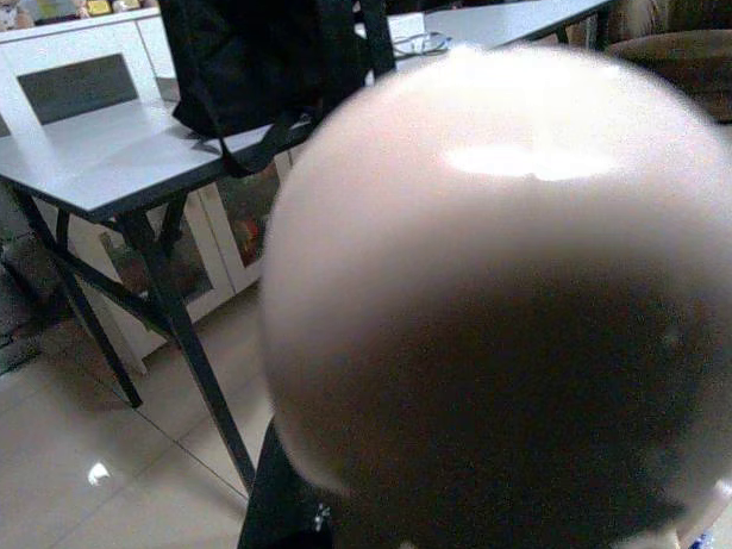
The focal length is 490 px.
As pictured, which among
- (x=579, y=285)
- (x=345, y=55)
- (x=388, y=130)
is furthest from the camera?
(x=345, y=55)

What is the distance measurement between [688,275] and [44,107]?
1.153 m

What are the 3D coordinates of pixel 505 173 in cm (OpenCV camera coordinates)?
(2.0, -1.5, 7.0)

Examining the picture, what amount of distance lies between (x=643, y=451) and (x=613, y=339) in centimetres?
2.3

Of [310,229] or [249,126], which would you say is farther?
[249,126]

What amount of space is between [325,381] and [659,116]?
0.070 meters

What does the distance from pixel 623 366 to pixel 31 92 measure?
45.59 inches

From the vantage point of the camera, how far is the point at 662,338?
6.8 cm

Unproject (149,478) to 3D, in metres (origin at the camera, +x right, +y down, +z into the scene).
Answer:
(-0.421, 0.396, 0.931)

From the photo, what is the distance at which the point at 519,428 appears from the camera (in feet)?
0.235

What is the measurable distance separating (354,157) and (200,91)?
553 millimetres

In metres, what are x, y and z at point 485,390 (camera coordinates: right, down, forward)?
(0.017, 0.017, 0.069)

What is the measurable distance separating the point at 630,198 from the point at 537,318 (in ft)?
0.071

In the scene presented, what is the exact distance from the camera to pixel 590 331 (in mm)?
67

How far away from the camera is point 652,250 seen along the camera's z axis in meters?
0.067

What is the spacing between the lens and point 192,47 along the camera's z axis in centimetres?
56.6

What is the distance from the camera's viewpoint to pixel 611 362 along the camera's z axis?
6.8 centimetres

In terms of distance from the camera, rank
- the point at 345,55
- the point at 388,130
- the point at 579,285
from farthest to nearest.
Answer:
the point at 345,55, the point at 388,130, the point at 579,285

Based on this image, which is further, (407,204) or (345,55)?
(345,55)

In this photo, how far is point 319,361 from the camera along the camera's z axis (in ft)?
0.264

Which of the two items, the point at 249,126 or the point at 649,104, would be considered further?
the point at 249,126

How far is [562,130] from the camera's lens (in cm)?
7.3

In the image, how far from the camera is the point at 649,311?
0.219 feet
